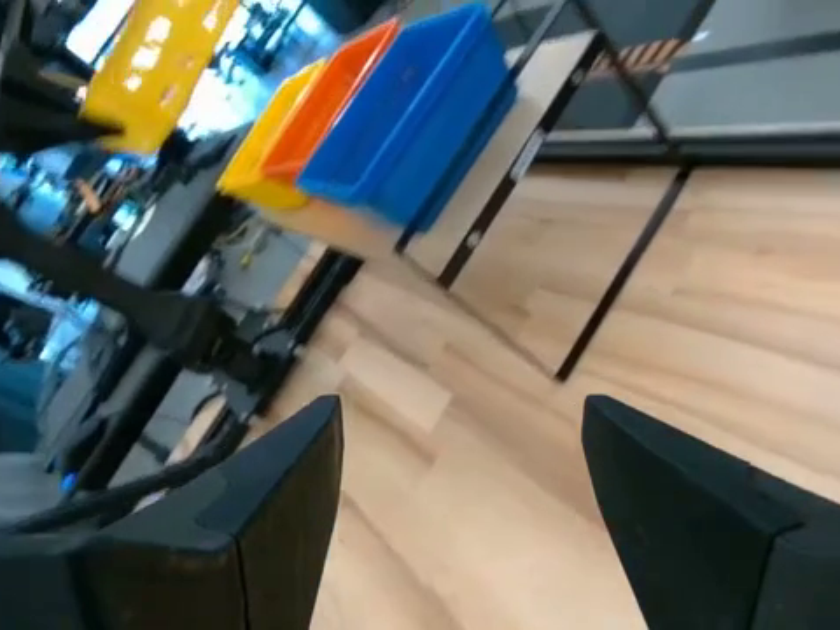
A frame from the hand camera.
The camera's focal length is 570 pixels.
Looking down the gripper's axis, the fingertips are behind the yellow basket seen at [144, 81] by 0.36 meters.
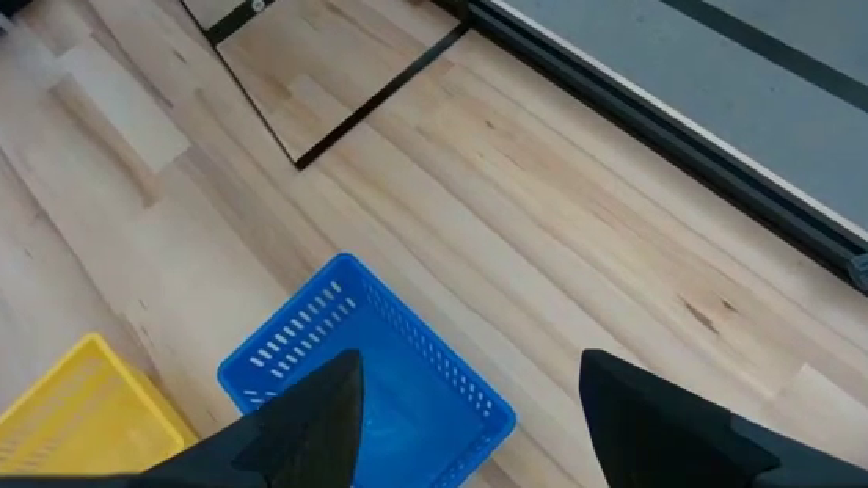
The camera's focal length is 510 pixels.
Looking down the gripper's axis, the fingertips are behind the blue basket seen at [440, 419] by 0.19 meters.
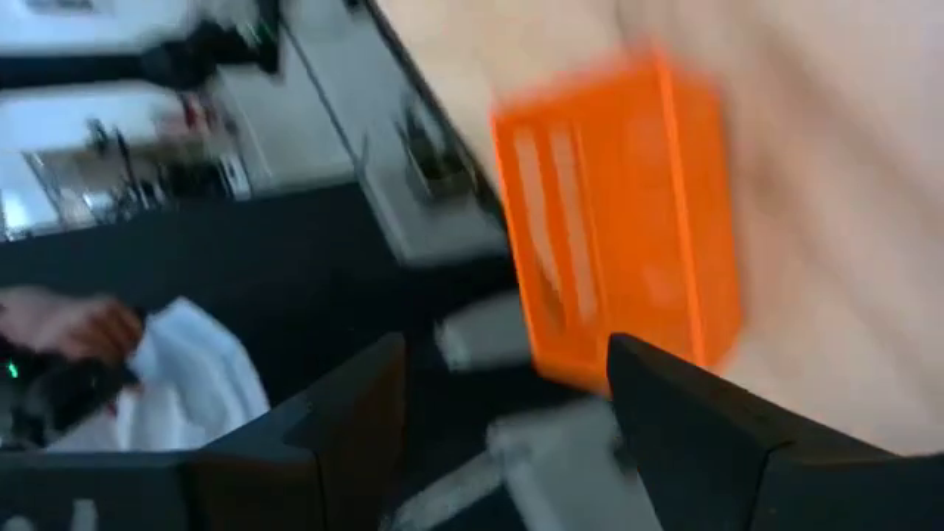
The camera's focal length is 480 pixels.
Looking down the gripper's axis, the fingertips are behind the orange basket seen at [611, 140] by 0.19 meters.
